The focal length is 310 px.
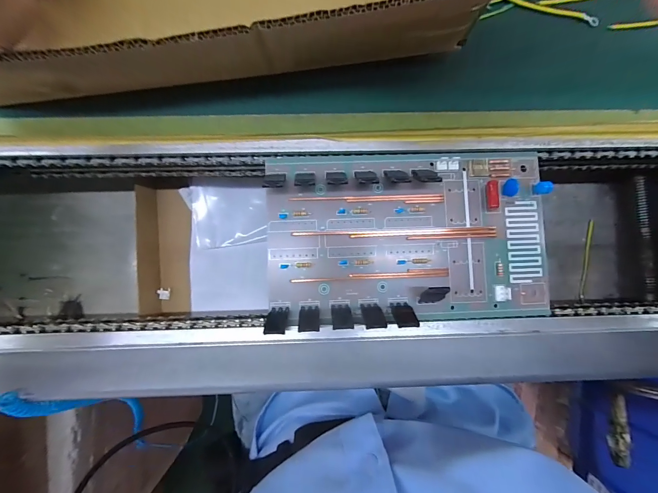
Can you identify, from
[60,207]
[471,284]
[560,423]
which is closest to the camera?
[471,284]

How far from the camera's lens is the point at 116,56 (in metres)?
0.17

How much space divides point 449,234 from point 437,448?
152 millimetres

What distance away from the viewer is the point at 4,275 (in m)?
0.34

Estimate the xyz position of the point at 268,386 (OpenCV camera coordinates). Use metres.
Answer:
(-0.047, 0.108, 0.237)

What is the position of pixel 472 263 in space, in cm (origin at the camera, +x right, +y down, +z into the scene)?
(11.5, 1.3, 24.5)

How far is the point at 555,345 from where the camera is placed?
0.24 m

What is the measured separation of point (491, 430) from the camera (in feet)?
1.08

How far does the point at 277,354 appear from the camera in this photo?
23.6cm

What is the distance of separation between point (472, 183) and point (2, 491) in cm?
63.0

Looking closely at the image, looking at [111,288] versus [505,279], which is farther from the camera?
[111,288]

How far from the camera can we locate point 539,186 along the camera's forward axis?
246 mm

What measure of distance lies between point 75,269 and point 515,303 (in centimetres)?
44.0

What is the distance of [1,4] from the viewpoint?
0.511 ft

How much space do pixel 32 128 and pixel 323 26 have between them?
0.760ft

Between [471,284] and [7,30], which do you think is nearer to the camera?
[7,30]

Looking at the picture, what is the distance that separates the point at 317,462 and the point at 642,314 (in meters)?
0.28

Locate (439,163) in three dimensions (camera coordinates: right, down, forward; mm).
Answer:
(89, -67, 248)

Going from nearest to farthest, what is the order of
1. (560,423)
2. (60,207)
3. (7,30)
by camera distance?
(7,30)
(60,207)
(560,423)

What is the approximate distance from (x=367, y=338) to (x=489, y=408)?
0.692 feet

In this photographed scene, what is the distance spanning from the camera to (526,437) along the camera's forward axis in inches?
13.53

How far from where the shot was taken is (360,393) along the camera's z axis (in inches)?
13.16
